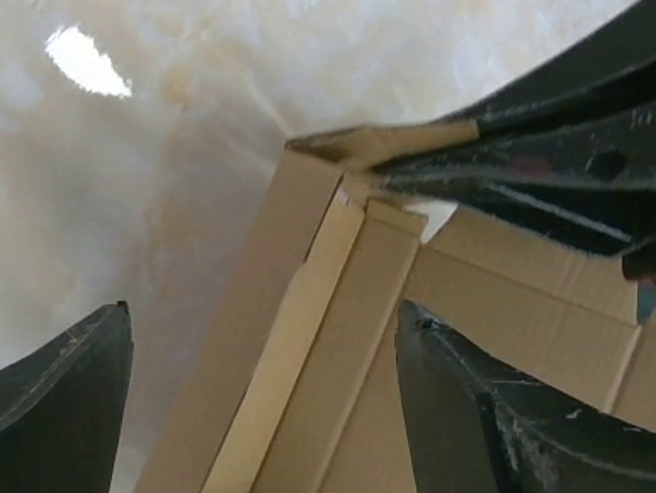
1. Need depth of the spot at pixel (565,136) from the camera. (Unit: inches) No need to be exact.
7 inches.
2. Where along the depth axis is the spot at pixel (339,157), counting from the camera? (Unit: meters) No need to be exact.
0.21 meters.
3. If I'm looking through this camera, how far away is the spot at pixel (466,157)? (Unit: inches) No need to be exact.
8 inches.
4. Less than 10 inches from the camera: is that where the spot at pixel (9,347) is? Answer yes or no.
Yes.
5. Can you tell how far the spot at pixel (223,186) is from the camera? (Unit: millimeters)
248 millimeters.
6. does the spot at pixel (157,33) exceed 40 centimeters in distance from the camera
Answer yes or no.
No.
